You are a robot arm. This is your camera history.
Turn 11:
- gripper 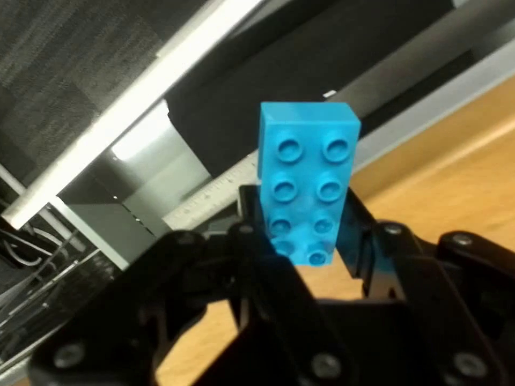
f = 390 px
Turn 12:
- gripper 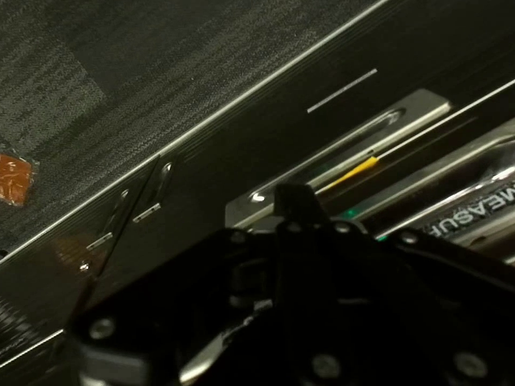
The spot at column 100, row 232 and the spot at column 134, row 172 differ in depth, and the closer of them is the spot at column 100, row 232.
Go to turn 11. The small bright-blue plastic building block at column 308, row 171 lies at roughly 15 centimetres from the camera.
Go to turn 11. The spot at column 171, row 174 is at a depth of 36 centimetres.
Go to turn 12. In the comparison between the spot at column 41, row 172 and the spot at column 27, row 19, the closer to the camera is the spot at column 27, row 19.
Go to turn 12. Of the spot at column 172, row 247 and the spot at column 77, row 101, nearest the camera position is the spot at column 172, row 247.
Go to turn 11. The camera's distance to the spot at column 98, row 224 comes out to 34 centimetres.
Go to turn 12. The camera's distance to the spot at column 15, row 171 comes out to 107 centimetres.
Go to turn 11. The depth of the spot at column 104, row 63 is 116 centimetres.
